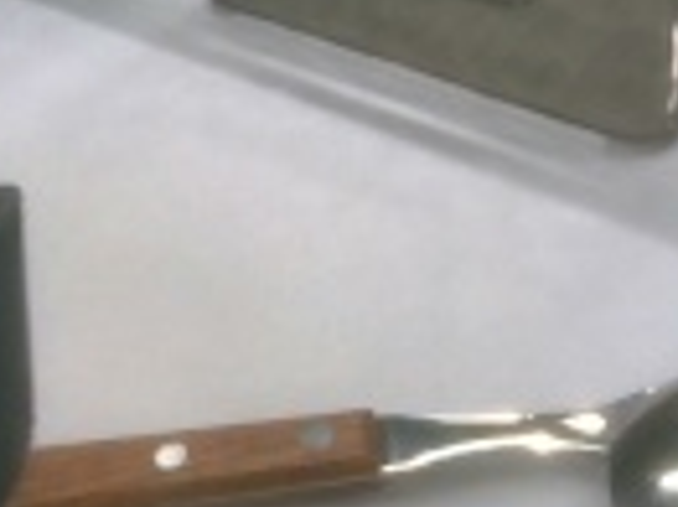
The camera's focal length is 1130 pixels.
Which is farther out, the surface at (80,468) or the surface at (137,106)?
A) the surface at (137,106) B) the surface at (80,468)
A
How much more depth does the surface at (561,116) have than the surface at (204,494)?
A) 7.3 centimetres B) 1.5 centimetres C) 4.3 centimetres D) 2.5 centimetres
A
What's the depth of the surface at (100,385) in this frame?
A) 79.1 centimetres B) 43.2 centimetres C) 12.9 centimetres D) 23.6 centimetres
D
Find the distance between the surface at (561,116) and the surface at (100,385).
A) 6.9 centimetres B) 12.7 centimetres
B
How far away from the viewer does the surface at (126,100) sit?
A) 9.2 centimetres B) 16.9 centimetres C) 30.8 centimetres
C
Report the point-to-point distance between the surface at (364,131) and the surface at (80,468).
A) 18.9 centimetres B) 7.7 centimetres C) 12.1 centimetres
C
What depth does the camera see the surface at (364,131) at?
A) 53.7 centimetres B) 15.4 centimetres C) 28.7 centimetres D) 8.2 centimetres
C
